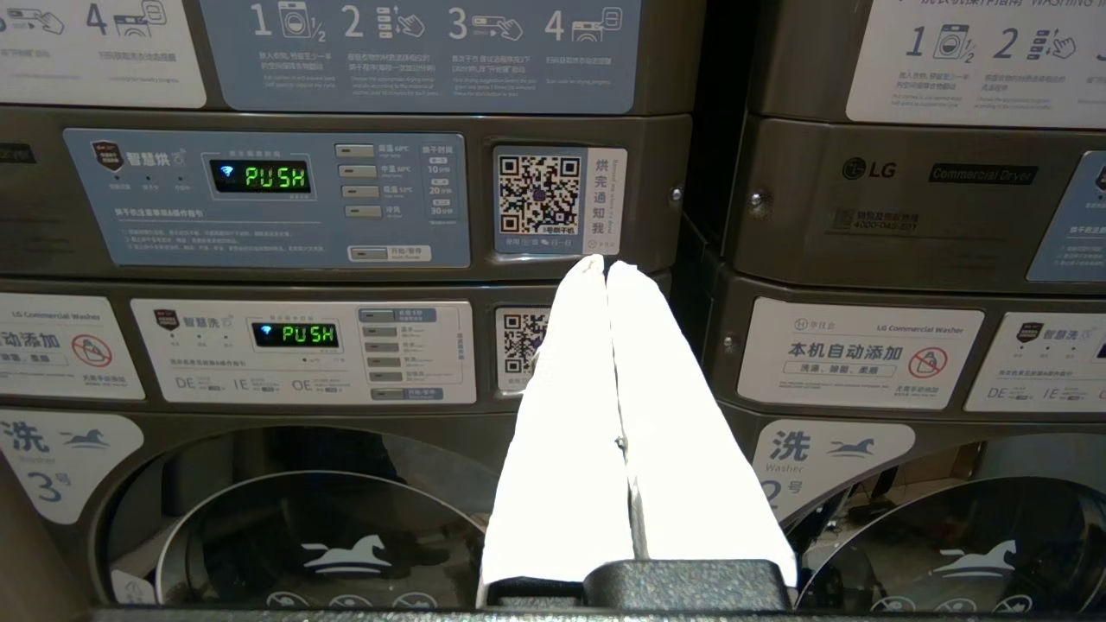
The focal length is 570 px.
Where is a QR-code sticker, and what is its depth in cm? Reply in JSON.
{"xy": [520, 322], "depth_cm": 48.9}
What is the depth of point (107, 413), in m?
0.532
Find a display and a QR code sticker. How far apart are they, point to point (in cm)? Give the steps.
Display: pixel (244, 175), depth: about 41.4 cm
QR code sticker: pixel (539, 178), depth: about 43.1 cm
Gap in the image plane: about 21.5 cm
Depth gap = 43.1 - 41.4 = 1.7 cm
Straight-line distance = sqrt(gap in the image plane^2 + depth gap^2) = sqrt(21.5^2 + 1.7^2) = 21.6 cm
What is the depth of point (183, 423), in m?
0.531
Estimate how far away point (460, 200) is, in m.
0.429
